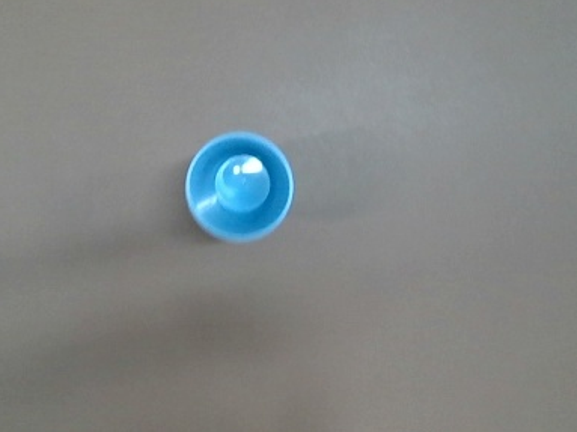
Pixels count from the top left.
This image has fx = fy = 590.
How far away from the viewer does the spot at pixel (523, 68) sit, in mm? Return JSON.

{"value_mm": 556}

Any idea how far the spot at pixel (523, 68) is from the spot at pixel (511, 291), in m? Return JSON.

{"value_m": 0.213}

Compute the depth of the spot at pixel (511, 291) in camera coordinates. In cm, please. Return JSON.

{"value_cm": 57.5}

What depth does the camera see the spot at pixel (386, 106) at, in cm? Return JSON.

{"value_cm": 55.4}

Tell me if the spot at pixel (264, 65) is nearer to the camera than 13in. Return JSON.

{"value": false}

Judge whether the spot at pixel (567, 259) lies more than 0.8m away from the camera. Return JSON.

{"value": false}

